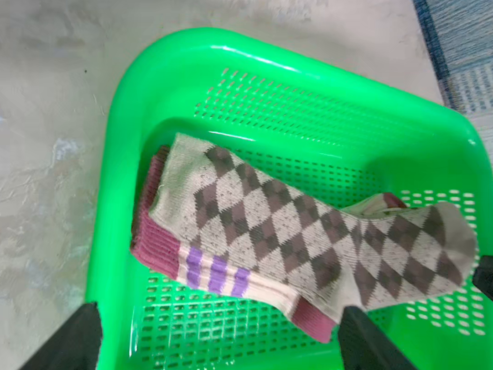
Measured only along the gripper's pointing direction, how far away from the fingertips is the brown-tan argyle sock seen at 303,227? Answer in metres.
0.134 metres
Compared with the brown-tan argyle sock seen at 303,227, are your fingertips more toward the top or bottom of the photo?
Bottom
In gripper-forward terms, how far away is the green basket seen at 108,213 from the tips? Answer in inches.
2.1 inches
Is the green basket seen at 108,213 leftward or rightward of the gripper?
Left
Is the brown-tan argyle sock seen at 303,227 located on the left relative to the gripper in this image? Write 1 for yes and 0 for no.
0
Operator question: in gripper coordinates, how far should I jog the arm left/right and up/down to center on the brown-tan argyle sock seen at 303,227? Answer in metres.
0.059 metres right, then 0.079 metres down
